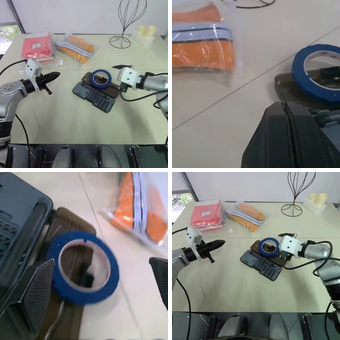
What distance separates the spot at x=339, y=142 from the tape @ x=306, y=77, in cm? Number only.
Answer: 10.4
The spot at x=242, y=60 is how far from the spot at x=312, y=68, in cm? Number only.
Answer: 11.6
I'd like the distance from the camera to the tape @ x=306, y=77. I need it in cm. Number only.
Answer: 29.0
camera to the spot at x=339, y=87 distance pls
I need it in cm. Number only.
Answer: 29.3
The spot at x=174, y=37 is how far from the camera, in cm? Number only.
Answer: 29.6
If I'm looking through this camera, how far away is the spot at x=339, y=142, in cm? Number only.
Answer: 21.4
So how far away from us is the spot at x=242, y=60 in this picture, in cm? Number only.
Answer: 36.0
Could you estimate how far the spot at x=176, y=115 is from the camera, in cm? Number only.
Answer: 26.5
